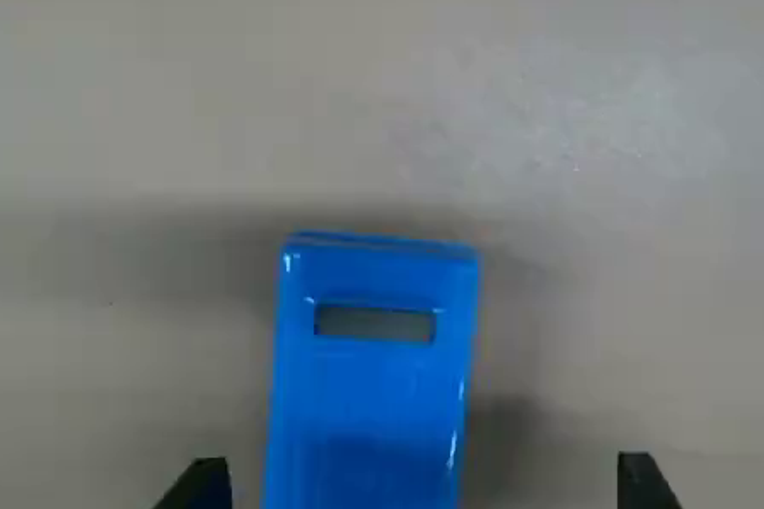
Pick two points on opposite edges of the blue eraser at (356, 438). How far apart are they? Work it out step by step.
Real size: about 5.0 cm
Edges: (270, 432), (462, 447)
Apparent size = sqrt((462 - 270)^2 + (447 - 432)^2) = 193 px
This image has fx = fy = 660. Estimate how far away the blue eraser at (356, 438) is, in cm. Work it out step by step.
Depth = focal length * real size / apparent size = 660 * 5.0 / 193 = 17.1 cm
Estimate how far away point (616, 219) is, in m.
0.198
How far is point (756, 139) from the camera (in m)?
0.197
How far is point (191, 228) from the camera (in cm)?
19.8
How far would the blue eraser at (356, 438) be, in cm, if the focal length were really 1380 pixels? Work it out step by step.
Depth = focal length * real size / apparent size = 1380 * 5.0 / 193 = 35.8 cm
